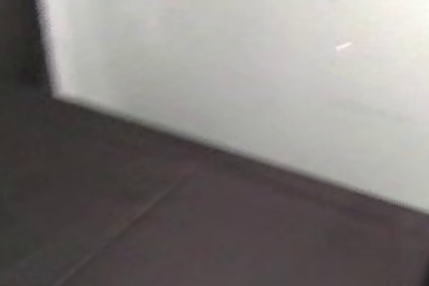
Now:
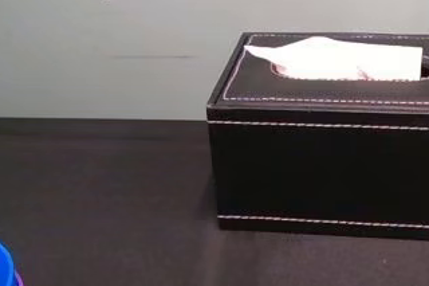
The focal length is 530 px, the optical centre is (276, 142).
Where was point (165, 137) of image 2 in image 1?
[380, 219]
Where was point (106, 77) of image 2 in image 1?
[322, 117]
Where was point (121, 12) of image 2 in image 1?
[353, 64]
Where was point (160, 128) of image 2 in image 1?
[376, 206]
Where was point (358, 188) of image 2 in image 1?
out of view
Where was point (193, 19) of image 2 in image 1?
[422, 86]
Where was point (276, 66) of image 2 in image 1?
out of view
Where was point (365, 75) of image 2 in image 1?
out of view
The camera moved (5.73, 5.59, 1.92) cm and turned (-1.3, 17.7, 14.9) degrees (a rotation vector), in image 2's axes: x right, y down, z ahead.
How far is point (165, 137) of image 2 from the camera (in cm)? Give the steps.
Same point in image 1: (380, 219)
Lens distortion: small
With the camera's turn undone = (380, 219) rotated by (1.3, -17.7, -14.9) degrees = (231, 198)
Disparity in x = 231 - 165 = 66 px
Pixels from centre = 231 - 276 = -45 px
Depth = (focal length * move right - pixels from centre * move ahead) / disparity = (530 * 5.73 - (-45) * 1.92) / 66 = (3036.9 - (-86.4)) / 66 = 3123.3 / 66 = 47.3 cm
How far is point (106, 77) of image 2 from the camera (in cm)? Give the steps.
Same point in image 1: (322, 117)
Lens distortion: small
With the camera's turn undone = (322, 117) rotated by (1.3, -17.7, -14.9) degrees = (148, 115)
Disparity in x = 148 - 106 = 42 px
Pixels from centre = 148 - 276 = -128 px
Depth = (focal length * move right - pixels from centre * move ahead) / disparity = (530 * 5.73 - (-128) * 1.92) / 42 = (3036.9 - (-245.76)) / 42 = 3282.66 / 42 = 78.2 cm
